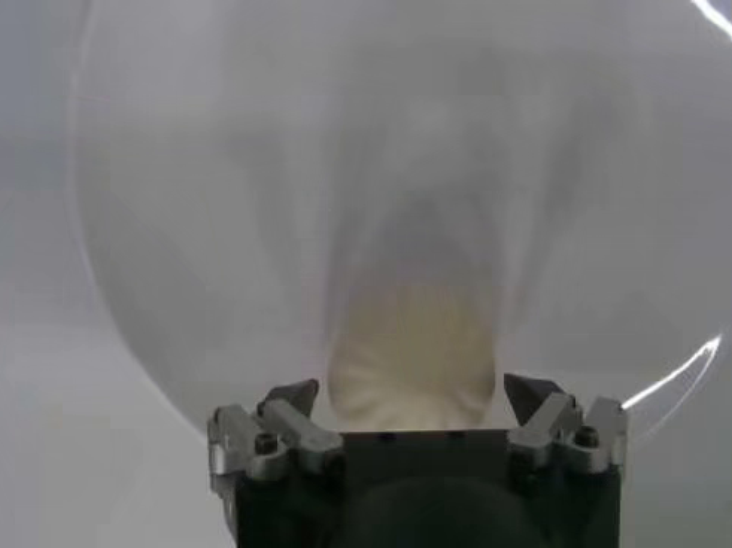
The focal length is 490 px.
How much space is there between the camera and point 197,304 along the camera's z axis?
236 mm

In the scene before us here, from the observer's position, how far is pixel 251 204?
235mm

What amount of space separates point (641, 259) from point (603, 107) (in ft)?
0.26

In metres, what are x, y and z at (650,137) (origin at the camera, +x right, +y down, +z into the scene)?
(0.140, -0.067, 0.232)

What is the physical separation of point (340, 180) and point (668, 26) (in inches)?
6.71

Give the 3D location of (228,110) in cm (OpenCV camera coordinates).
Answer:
(-6.2, -7.4, 22.9)

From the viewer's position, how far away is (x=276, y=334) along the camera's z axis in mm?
243

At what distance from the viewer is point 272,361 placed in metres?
0.24

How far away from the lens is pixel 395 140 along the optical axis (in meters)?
0.23

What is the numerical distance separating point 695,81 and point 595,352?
5.53 inches

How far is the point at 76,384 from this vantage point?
24.9cm

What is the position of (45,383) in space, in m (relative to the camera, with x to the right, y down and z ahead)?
(-0.157, 0.054, 0.249)

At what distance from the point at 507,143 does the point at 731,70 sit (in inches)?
4.29

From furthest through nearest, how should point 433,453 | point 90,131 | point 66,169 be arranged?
point 66,169 > point 90,131 > point 433,453

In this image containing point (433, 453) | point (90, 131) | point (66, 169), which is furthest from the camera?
point (66, 169)

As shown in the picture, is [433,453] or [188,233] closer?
[433,453]

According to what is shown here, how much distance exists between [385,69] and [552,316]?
147 millimetres

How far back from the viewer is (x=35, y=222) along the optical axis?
0.792 ft

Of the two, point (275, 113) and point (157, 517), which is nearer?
point (275, 113)

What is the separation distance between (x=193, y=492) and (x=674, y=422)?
261 mm

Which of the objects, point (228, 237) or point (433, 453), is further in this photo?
point (228, 237)

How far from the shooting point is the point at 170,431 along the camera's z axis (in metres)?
0.25

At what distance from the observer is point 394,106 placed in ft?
0.76
